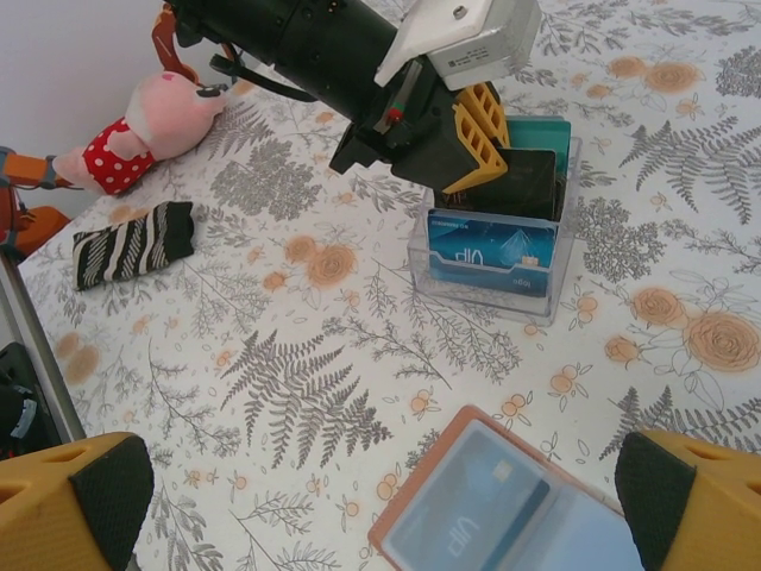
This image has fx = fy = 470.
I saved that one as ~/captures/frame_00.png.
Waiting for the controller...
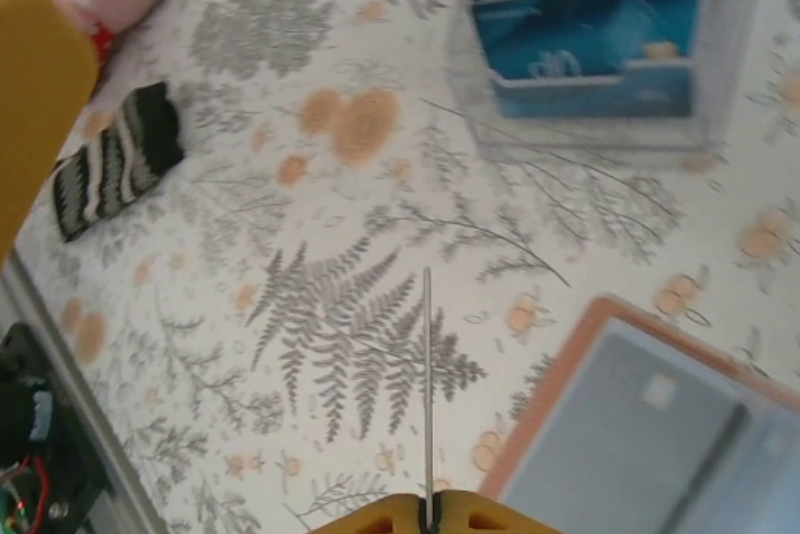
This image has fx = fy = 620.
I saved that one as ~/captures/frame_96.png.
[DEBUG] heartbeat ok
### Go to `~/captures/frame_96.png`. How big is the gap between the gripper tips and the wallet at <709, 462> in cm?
14

